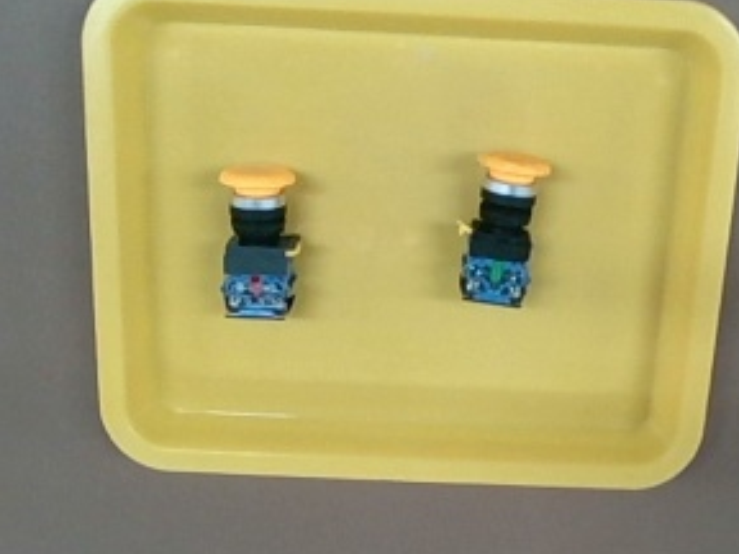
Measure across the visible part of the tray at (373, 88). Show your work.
Actual size ~ 33.5 cm
Opposite edges: (92, 218), (726, 246)
Size in pixels = sqrt((726 - 92)**2 + (246 - 218)**2) = 635 px
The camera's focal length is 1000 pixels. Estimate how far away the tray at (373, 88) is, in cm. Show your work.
Distance = focal length * actual size / size in pixels = 1000 * 33.5 / 635 = 52.8 cm
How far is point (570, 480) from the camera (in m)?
0.56
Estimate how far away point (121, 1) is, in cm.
48.6
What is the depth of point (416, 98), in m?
0.53
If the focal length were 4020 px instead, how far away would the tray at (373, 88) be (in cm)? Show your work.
Distance = focal length * actual size / size in pixels = 4020 * 33.5 / 635 = 212.1 cm
